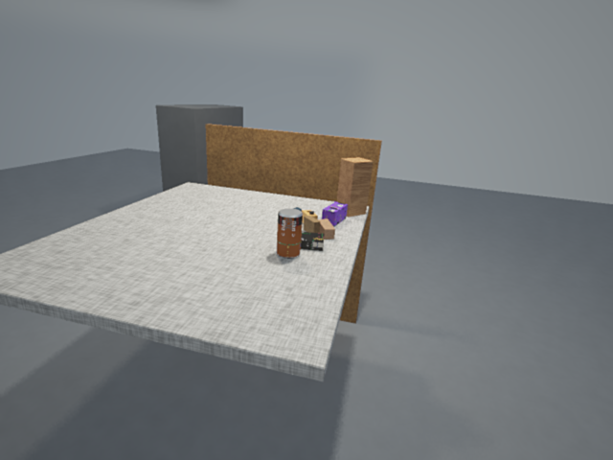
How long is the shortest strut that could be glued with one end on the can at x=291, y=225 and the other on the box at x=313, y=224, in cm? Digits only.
12.4
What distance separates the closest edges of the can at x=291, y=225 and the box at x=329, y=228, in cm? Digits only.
12.5
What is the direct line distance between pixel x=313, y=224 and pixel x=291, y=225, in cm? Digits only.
19.5
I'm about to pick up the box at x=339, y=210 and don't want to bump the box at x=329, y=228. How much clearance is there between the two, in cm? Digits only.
2.7
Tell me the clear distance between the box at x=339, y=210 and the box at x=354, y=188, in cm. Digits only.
2.0
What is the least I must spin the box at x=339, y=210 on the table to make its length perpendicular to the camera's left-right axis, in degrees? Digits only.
26
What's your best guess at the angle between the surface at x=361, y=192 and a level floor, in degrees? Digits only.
90
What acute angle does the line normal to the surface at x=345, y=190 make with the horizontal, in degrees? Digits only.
0
